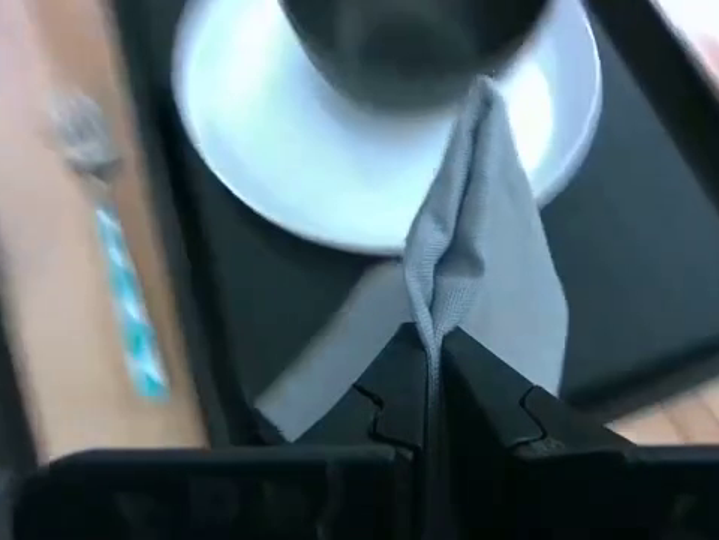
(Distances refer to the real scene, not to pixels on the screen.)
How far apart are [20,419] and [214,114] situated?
0.201 meters

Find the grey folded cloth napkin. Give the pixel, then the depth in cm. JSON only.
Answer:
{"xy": [480, 278], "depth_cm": 11.1}

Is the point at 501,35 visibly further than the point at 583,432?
Yes

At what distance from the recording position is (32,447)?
26.7cm

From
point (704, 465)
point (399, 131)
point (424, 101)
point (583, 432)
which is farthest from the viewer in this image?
point (399, 131)

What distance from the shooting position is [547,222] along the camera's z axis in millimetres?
288

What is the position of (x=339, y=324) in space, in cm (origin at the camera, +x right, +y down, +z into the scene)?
(-1.1, 3.1, 27.7)

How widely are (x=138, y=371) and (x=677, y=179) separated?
1.128 ft

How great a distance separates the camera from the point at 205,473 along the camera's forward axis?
35 millimetres

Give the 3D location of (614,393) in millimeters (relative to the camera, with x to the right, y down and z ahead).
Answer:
(141, 68, 258)

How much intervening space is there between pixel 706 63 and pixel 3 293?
0.470 metres

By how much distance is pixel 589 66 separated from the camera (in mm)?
296

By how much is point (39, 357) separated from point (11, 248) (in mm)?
72

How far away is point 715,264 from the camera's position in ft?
0.911

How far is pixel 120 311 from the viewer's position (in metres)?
0.286

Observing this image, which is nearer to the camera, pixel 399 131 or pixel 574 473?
pixel 574 473

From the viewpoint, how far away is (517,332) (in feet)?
0.441

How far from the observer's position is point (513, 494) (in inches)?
2.35
